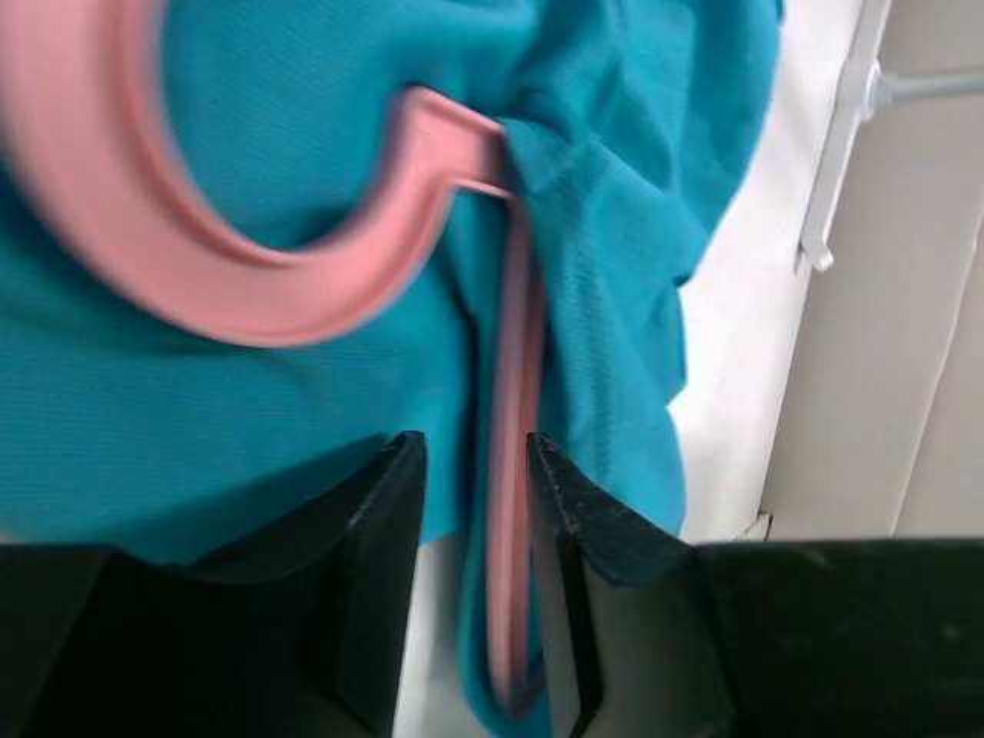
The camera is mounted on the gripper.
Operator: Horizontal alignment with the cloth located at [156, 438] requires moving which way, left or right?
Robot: Going by the photo, left.
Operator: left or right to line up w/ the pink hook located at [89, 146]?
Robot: That's left.
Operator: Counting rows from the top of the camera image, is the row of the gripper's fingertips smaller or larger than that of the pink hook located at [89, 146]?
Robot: The row number is larger for the gripper's fingertips.
